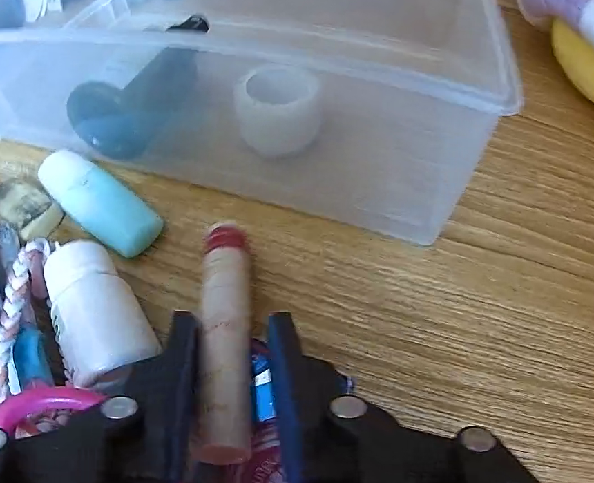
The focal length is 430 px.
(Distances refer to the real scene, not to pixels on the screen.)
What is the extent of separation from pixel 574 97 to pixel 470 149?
0.606 ft

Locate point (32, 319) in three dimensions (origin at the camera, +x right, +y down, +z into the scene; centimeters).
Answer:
(-8.5, 2.7, 11.9)

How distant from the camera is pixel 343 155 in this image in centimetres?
13.6

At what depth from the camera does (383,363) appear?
0.444ft

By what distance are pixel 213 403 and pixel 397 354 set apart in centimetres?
6.7

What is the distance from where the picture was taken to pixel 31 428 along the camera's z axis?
0.089 meters

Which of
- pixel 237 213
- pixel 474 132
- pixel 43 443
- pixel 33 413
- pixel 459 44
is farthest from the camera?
pixel 459 44

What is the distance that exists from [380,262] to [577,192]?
117 millimetres

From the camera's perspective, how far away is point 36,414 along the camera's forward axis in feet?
0.294

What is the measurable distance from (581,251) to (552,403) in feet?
0.236

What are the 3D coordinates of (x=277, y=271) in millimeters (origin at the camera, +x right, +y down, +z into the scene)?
(-7, 11, 155)

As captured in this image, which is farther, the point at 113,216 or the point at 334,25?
the point at 334,25

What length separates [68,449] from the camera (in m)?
0.060

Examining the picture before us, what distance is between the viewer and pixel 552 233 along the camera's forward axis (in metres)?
0.166

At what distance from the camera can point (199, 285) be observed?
0.150m

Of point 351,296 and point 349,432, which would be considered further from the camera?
point 351,296

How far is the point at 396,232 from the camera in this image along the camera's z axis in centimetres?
15.9

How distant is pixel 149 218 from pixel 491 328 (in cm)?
13.3

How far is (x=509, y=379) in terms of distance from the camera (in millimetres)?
131

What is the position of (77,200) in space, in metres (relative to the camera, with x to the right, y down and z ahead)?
(-0.089, -0.016, 0.157)

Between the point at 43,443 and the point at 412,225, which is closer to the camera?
the point at 43,443

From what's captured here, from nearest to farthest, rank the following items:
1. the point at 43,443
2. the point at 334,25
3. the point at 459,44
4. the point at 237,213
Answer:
the point at 43,443 → the point at 237,213 → the point at 459,44 → the point at 334,25

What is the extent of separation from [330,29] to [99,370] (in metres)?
0.237
